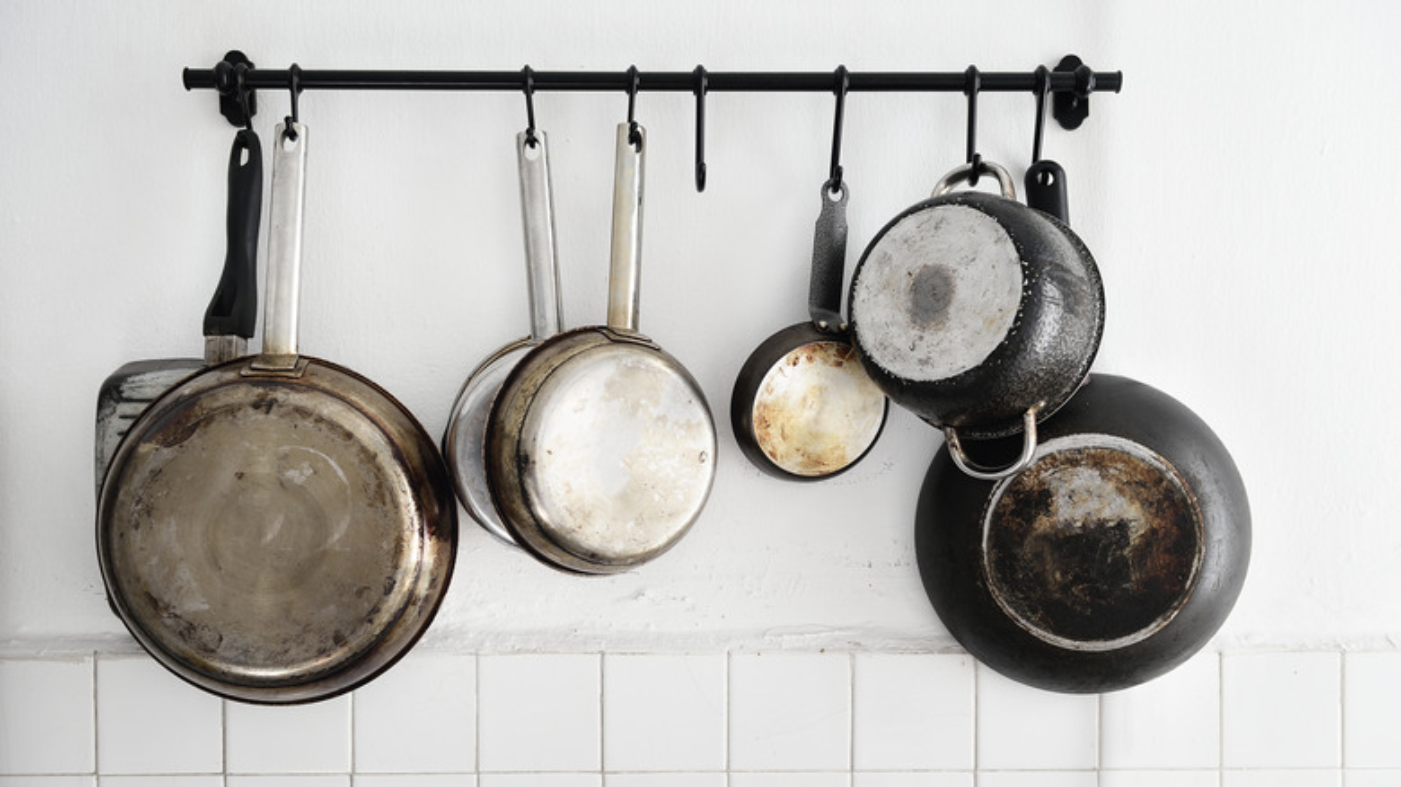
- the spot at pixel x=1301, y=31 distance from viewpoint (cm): 101.4
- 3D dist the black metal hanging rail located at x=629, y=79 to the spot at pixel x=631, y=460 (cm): 30.3
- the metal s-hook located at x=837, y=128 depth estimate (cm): 94.3
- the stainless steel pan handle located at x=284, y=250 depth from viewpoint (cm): 90.8
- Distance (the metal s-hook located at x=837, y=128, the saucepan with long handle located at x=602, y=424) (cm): 30.2
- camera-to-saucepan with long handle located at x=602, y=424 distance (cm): 92.8
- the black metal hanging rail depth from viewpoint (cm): 94.2
